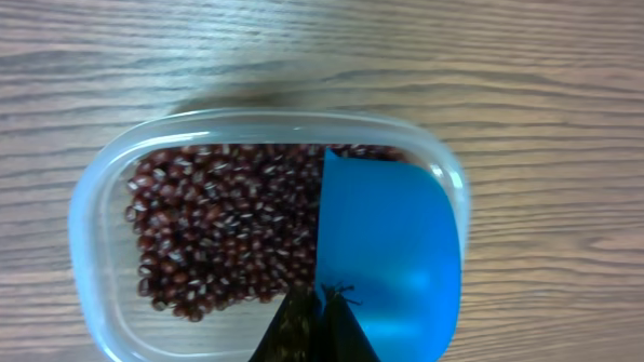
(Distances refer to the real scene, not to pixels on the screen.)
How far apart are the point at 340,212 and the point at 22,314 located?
212 mm

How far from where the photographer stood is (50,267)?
0.652 feet

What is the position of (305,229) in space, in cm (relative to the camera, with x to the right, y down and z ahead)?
(-0.9, 2.5, 18.2)

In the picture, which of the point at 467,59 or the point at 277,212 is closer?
the point at 277,212

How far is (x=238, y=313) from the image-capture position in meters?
0.231

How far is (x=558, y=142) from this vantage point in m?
0.242

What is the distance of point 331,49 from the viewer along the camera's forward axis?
195 millimetres

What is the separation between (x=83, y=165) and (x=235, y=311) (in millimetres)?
125

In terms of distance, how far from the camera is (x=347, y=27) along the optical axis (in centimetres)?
19.4

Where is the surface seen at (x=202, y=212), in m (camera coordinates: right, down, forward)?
(-0.056, 0.015, 0.164)

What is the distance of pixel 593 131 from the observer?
245mm

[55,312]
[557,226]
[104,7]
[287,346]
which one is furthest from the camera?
[557,226]

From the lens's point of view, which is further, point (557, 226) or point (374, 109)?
point (557, 226)

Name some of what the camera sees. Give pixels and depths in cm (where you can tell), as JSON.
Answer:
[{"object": "clear plastic container", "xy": [89, 204]}, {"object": "blue scoop", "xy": [397, 257], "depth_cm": 11.0}]

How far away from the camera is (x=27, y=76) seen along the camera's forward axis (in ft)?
0.560

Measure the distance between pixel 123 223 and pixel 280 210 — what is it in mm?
70

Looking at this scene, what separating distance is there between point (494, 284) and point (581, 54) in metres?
0.172

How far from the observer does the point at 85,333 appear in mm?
214
